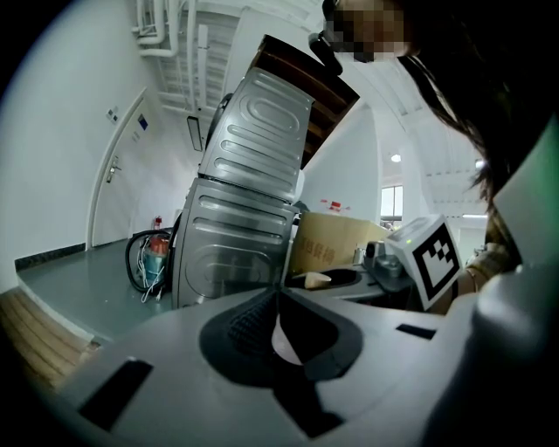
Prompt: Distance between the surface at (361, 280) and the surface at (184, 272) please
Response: 23.6 inches

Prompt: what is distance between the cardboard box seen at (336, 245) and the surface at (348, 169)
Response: 43.0 inches

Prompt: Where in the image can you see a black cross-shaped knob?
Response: This image doesn't seem to have a black cross-shaped knob in it.

